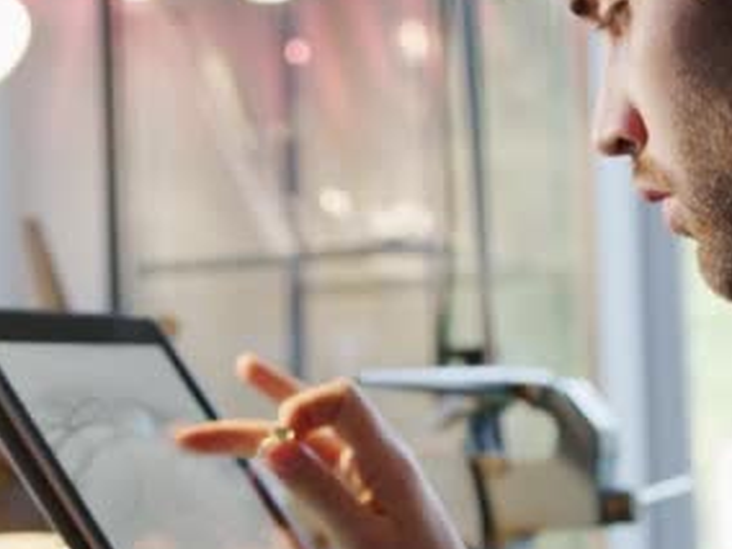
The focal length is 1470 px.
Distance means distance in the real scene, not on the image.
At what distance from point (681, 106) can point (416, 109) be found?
241 cm

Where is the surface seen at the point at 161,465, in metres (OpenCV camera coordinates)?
(-0.14, 0.13, 0.97)

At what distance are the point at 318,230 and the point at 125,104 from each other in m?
0.94

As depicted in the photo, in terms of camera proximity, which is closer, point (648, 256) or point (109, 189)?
point (109, 189)

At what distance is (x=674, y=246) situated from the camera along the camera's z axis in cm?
269

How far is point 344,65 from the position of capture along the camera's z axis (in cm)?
336

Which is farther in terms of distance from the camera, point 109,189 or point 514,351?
point 514,351

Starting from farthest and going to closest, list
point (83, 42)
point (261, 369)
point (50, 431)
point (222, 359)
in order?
point (222, 359) > point (83, 42) > point (261, 369) > point (50, 431)

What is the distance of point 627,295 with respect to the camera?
2.62 m

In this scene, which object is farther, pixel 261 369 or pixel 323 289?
pixel 323 289

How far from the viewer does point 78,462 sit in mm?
886

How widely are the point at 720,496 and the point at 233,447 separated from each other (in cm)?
191

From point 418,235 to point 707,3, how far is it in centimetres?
212

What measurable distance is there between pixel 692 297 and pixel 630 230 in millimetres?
184

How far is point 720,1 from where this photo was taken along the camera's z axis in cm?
85

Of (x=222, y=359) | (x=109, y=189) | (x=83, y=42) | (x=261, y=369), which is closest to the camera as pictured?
(x=261, y=369)

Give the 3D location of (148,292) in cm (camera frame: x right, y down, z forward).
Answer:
(-40, 3, 271)

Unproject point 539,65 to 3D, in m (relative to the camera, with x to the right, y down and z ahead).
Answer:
(0.31, -0.37, 2.64)

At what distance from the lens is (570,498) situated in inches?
63.7

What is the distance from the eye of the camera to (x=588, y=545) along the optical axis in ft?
8.30

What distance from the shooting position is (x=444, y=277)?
7.39 ft

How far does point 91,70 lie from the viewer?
2.38m

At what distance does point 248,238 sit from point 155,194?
26 centimetres
